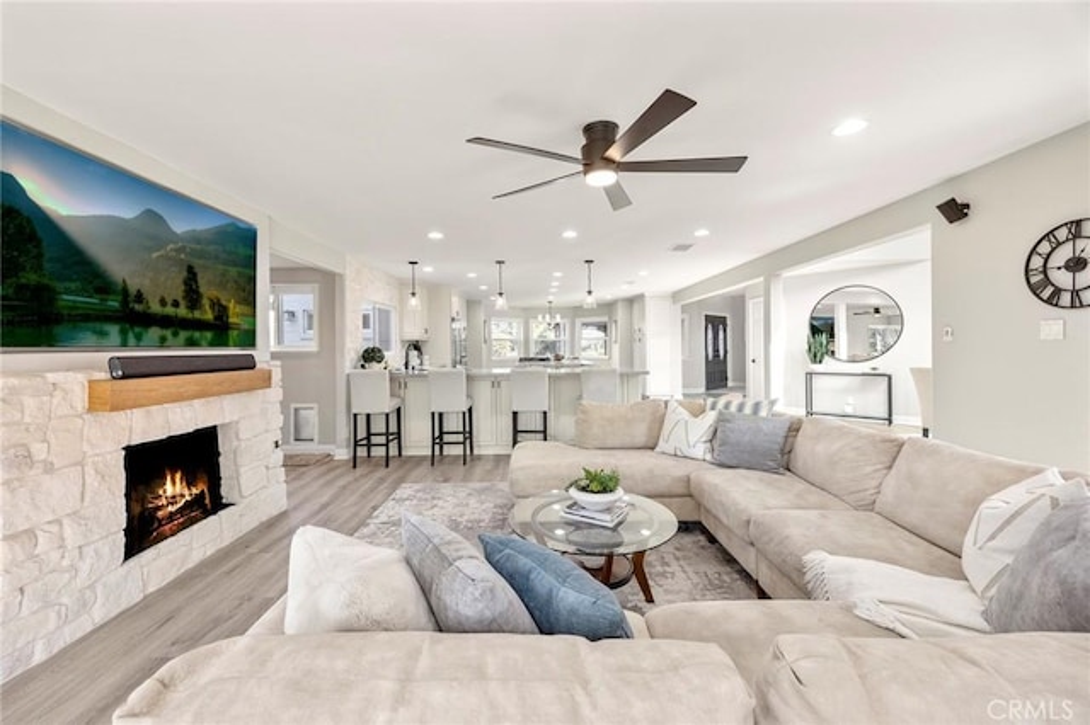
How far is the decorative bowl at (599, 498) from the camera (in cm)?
231.1
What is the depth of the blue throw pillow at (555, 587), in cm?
102.5
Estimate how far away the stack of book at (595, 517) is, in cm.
230.3
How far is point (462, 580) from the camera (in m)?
0.94
